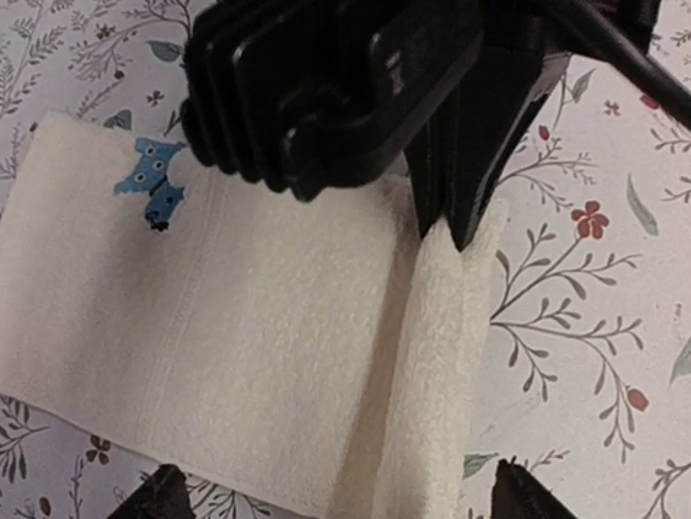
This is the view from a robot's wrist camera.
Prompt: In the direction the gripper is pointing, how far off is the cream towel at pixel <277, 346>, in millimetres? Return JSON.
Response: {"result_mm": 81}

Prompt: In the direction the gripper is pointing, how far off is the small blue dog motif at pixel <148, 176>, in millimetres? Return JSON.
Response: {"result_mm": 139}

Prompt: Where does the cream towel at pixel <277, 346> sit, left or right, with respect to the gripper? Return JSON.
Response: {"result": "left"}

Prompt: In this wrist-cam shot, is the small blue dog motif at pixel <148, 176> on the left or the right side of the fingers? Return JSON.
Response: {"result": "left"}

